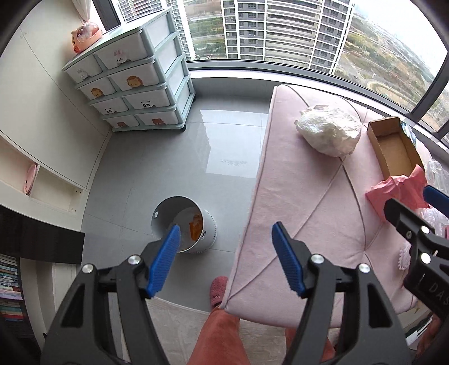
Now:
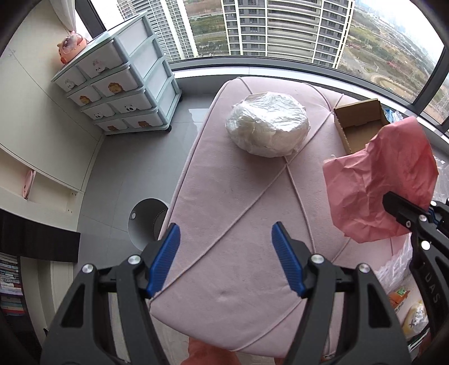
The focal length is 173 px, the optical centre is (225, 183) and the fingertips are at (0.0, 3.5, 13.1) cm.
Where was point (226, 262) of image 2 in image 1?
[311, 242]
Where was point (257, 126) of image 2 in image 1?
[337, 132]
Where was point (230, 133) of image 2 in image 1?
[309, 134]
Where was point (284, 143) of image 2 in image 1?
[349, 147]
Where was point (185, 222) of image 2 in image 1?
[272, 211]
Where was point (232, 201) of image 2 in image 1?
[310, 191]
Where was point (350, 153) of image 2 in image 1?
[383, 158]
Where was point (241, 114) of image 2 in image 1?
[324, 120]
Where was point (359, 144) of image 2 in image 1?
[385, 151]
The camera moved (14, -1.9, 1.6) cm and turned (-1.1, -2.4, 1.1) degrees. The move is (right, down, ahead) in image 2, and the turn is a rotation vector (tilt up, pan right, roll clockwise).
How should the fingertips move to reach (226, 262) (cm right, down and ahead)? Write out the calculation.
Same point in image 1: (311, 242)
Lens distortion: too large to triangulate
Depth ≈ 20.9 cm
Right of the camera ≈ 0.2 cm
Down from the camera ≈ 10.3 cm
From the fingertips = (right, down, depth) − fingertips = (0.2, 10.3, 20.9) − (0.0, 3.5, 13.1) = (0.2, 6.8, 7.8) cm
Between the fingers? no
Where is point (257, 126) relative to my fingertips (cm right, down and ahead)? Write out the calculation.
Same point in image 1: (337, 132)
Lens distortion: too large to triangulate
Depth ≈ 19.2 cm
Right of the camera ≈ 3.7 cm
Down from the camera ≈ -6.7 cm
From the fingertips = (right, down, depth) − fingertips = (3.7, -6.7, 19.2) − (0.0, 3.5, 13.1) = (3.7, -10.2, 6.1) cm
Between the fingers? no
